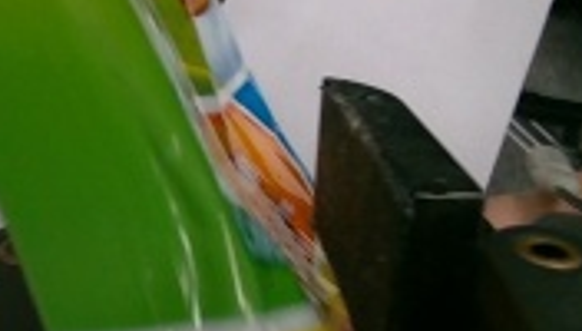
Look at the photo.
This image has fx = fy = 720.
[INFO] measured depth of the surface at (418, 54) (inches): 14.7
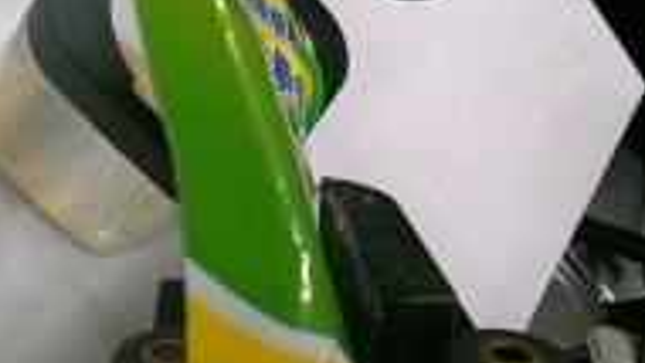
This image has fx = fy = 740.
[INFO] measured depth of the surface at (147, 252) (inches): 9.9
